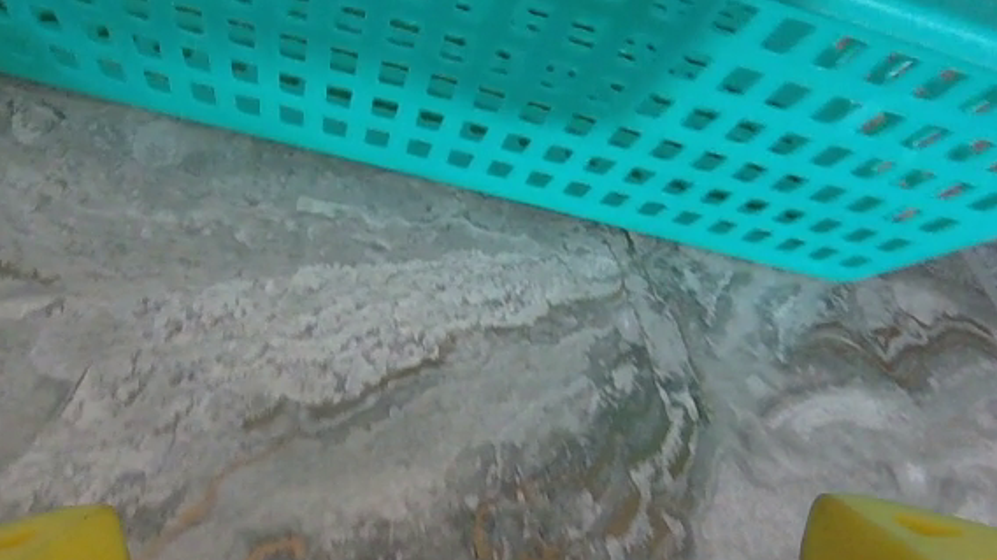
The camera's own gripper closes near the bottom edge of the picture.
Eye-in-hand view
1. Compute the distance along the gripper's forward axis from the finger tips to the teal basket @ x=746, y=55. Answer in cm. Digits only.
5.7
2. How should I move, left or right, to get my gripper in line with the teal basket @ x=746, y=55?
right
3. For alignment with the teal basket @ x=746, y=55, how much vertical motion in the tool frame does the gripper need (cm)? Digits only. Positive means down.
-5.5
